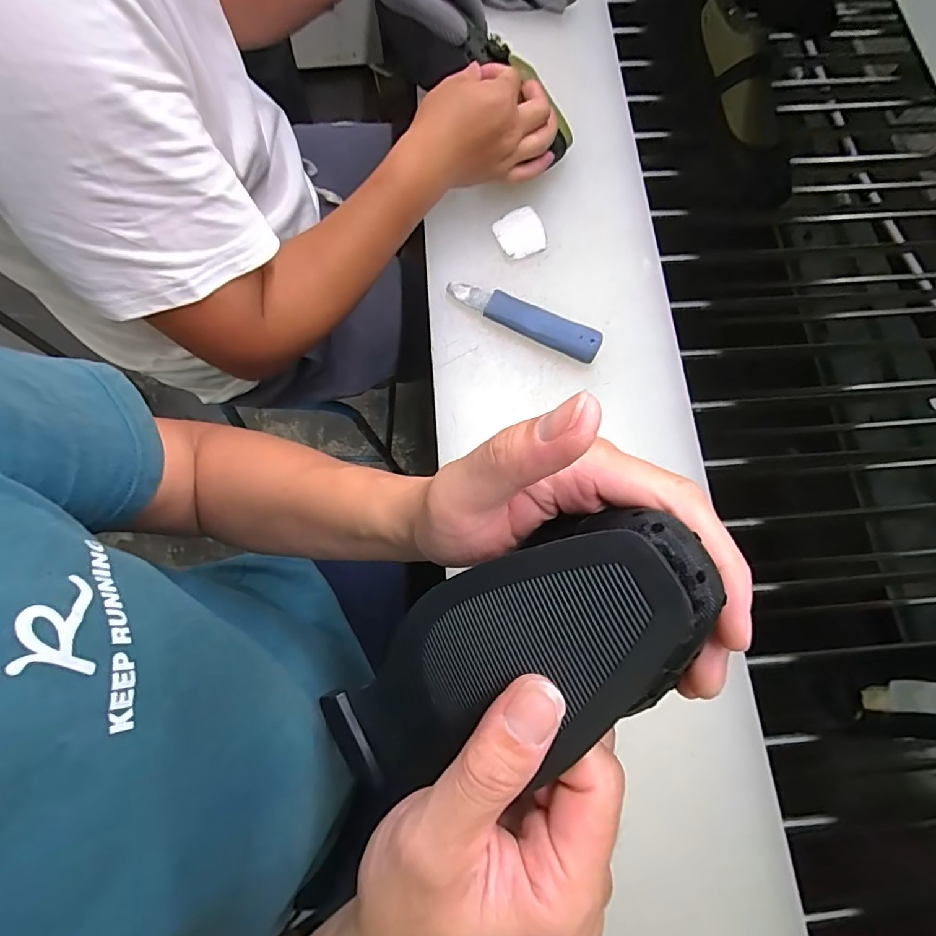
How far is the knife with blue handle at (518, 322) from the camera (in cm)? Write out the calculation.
Edges: (447, 287), (599, 350)
Physical span ≈ 16.0 cm
Span in the image = √((599 - 447)² + (350 - 287)²) = 165 px
Focal length ≈ 490 px
Depth = focal length · physical span / span in the image = 490 · 16.0 / 165 = 47.5 cm
